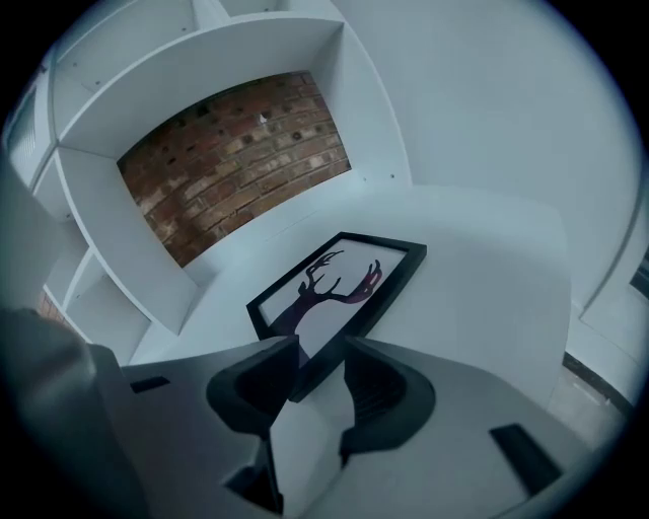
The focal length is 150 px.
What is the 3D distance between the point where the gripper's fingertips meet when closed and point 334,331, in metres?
0.028

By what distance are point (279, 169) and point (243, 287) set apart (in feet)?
1.456

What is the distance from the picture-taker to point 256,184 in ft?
1.580

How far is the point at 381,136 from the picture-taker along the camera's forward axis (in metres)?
0.344

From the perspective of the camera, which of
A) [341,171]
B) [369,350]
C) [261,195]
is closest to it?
[369,350]

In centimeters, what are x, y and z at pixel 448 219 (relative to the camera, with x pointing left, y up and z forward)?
(-20.7, 7.0, 20.2)

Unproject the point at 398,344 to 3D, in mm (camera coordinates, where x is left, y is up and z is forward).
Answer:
(-62, -67, 109)

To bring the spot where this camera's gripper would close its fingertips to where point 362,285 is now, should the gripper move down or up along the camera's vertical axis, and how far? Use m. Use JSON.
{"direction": "up", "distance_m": 0.029}

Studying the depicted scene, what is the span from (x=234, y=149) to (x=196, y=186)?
177 mm

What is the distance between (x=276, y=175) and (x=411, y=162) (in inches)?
17.37

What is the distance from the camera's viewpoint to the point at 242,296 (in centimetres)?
25.6

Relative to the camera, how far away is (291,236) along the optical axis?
1.308 feet

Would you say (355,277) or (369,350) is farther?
(355,277)

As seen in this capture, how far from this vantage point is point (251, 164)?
0.450 metres

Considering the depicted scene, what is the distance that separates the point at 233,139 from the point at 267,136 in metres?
0.117

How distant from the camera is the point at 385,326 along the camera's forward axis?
12.5 cm

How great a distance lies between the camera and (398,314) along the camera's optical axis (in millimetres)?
129

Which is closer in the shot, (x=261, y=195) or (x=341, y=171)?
(x=261, y=195)

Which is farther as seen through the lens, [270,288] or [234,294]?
[234,294]

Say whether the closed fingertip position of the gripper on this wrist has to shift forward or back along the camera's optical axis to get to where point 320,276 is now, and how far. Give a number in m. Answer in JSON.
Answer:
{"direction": "forward", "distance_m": 0.100}

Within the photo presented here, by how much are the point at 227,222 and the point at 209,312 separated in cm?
34.5

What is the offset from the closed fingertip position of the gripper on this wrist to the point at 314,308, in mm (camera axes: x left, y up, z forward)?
(0, 6, 43)

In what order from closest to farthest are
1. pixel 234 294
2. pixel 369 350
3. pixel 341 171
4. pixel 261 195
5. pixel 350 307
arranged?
pixel 369 350
pixel 350 307
pixel 234 294
pixel 261 195
pixel 341 171

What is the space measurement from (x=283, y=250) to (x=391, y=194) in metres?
0.321

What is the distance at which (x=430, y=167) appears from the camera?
296 millimetres

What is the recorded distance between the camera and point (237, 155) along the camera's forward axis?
417mm

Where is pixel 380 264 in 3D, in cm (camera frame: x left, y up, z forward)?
(-6.9, -0.2, 17.2)
